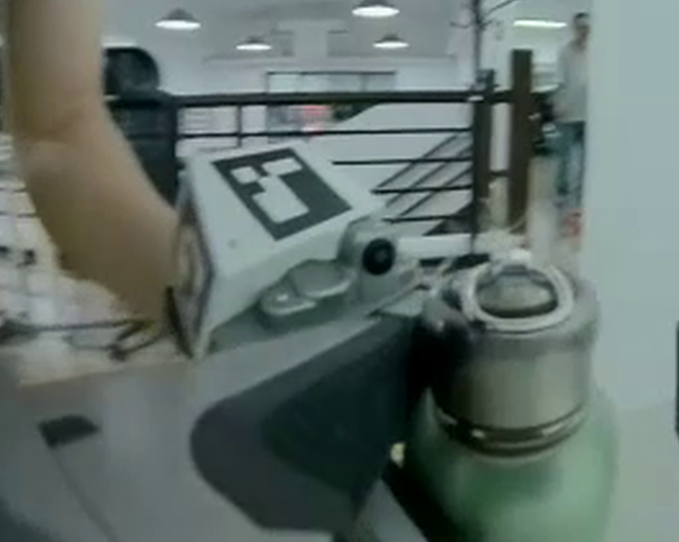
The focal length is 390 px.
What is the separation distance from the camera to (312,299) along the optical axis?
17.5cm

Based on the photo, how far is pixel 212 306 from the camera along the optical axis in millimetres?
164

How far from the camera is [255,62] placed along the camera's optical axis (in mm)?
6053

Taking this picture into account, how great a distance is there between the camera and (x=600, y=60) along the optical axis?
770 mm

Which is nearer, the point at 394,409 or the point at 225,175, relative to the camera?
the point at 394,409

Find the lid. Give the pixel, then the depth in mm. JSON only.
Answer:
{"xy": [507, 355], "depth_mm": 80}

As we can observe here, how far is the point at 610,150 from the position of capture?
789mm

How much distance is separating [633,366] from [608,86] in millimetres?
748

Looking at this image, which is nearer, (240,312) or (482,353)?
(482,353)

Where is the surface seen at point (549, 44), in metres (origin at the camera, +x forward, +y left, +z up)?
(4.115, -2.676, 3.032)

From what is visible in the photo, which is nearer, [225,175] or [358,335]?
[358,335]

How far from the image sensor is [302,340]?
0.088m

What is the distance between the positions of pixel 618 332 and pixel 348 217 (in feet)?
3.200

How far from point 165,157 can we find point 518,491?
5.596 feet

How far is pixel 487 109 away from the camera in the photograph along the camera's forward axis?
6.153 feet

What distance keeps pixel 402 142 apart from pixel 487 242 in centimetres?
103.4

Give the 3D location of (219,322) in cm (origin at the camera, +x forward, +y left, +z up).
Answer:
(17.4, 4.8, -2.1)

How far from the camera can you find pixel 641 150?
0.641 m
